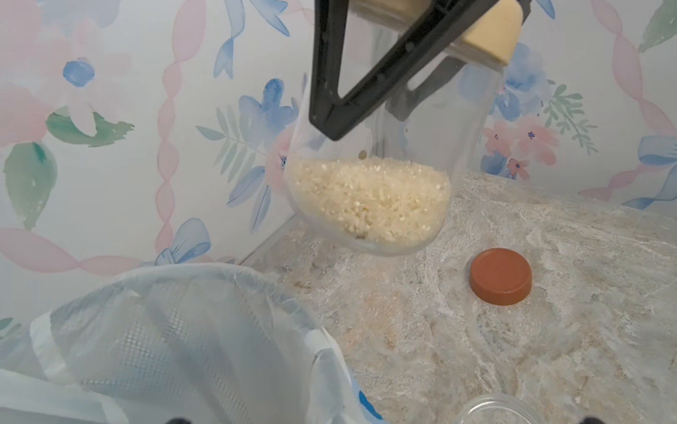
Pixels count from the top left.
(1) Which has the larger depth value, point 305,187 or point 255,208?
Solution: point 255,208
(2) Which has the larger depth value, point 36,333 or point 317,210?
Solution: point 36,333
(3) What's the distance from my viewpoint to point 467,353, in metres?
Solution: 0.461
